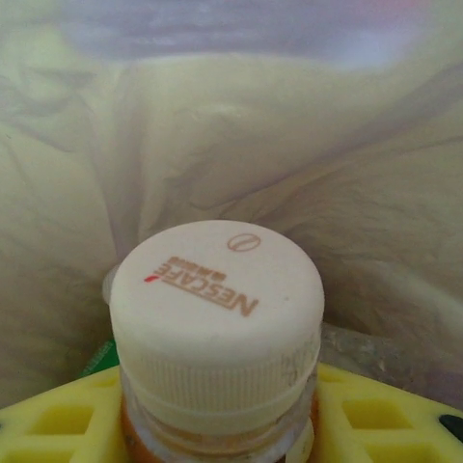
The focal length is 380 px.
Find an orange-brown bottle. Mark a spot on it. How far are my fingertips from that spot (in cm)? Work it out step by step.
Where the fingertips would meet: at (218, 379), depth ~ 9.3 cm
Orange-brown bottle: at (218, 309), depth ~ 5.7 cm
Ahead = object depth - fingertip depth = 5.7 - 9.3 = -3.6 cm
Right of the fingertips ~ -0.1 cm
Down from the fingertips ~ -2.5 cm
Total distance = sqrt(ahead**2 + right**2 + down**2) = sqrt((-3.6)**2 + (-0.1)**2 + (-2.5)**2) = 4.4 cm
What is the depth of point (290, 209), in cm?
17.5
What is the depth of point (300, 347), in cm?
5.5
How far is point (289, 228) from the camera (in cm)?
19.1
